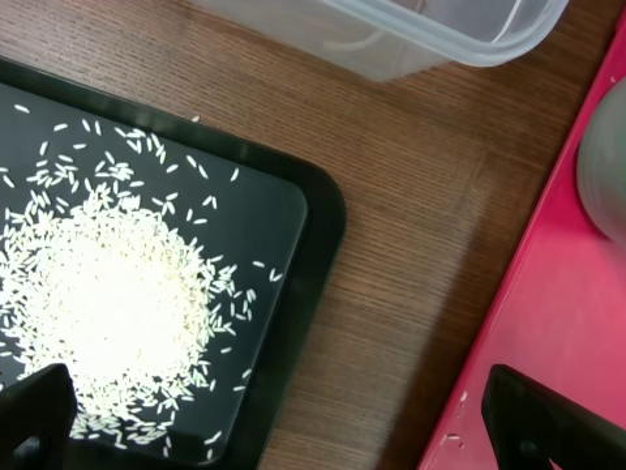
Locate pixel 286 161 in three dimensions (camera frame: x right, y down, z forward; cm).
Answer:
(-1.3, -3.6, 20.8)

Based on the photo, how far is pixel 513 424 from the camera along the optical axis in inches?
3.41

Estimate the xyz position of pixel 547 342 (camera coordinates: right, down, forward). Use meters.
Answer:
(0.135, 0.062, 0.253)

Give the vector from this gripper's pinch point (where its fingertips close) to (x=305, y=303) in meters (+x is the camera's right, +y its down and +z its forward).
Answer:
(0.004, 0.001, 0.125)

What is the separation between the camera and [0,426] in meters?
0.07

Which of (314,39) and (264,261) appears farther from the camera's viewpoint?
(264,261)

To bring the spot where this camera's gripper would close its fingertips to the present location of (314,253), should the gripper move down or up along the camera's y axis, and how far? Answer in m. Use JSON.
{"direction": "up", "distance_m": 0.024}

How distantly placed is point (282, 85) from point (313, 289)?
0.10m

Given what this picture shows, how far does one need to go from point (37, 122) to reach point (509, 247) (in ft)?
0.82

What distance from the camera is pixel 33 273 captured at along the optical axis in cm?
19.7

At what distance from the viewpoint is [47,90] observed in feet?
0.60

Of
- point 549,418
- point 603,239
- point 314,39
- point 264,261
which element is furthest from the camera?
point 603,239

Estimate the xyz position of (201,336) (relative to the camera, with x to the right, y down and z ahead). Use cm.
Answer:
(-5.8, 5.3, 21.7)

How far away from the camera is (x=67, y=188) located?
0.19m

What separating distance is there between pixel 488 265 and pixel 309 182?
0.11 m

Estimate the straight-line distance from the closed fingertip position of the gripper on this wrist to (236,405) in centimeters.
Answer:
14.9

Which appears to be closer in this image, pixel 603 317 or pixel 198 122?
pixel 198 122

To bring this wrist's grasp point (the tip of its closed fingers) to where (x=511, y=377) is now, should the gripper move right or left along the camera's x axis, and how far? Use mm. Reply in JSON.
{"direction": "right", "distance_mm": 48}

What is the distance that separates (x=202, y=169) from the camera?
0.20m

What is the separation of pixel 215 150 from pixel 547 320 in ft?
0.68

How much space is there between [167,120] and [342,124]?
0.09 m

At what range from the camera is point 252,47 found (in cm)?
20.1

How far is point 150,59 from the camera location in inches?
7.65

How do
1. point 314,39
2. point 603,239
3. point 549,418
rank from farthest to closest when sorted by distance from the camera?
1. point 603,239
2. point 314,39
3. point 549,418

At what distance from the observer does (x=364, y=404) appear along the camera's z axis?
0.24 meters

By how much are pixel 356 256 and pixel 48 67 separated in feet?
0.58

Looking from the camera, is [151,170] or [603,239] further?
[603,239]
